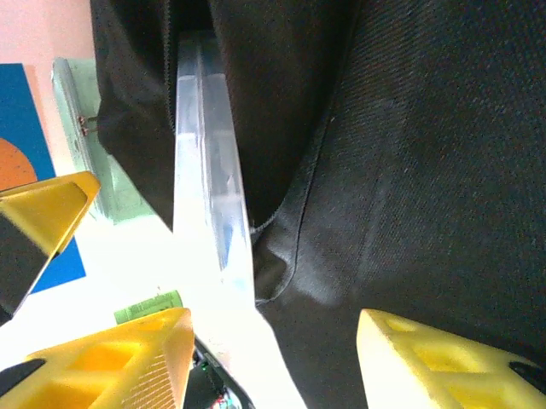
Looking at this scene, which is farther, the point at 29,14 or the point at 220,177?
the point at 29,14

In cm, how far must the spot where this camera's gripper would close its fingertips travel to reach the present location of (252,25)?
8.5

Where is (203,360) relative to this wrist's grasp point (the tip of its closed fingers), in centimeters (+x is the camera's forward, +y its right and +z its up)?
(42.2, -10.6, -20.9)

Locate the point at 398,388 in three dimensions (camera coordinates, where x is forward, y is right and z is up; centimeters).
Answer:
(6.5, 2.5, -3.6)

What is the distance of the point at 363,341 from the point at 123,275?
0.714 m

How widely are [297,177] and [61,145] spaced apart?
644 mm

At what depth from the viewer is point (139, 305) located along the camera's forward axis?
22.04 inches

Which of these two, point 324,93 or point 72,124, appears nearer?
point 324,93

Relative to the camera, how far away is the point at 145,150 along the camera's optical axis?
0.217 m

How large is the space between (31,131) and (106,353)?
677 mm

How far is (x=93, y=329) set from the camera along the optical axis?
68.7cm

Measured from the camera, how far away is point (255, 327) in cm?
32.9

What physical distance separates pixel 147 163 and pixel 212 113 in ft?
0.399

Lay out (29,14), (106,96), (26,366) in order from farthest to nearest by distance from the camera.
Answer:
(29,14)
(106,96)
(26,366)

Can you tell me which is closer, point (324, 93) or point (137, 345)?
point (137, 345)

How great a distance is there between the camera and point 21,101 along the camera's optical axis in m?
0.585

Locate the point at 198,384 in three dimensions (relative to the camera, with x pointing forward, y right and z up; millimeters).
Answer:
(472, -104, -256)

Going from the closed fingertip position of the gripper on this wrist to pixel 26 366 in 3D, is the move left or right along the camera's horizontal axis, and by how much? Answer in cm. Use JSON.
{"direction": "left", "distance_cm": 4.7}

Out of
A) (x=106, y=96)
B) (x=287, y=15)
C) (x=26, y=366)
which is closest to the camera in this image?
(x=26, y=366)

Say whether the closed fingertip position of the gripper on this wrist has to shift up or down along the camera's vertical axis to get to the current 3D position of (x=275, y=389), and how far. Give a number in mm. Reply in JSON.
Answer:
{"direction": "down", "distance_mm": 150}

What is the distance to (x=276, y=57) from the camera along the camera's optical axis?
9.8 cm

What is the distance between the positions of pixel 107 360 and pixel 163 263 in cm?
58.9

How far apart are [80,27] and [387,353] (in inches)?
29.90

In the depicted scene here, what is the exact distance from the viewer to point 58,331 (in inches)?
25.59

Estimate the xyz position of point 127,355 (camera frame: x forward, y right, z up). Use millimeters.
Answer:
(72, -31, -33)

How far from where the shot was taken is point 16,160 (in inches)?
23.18

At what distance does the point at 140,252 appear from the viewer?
0.720 meters
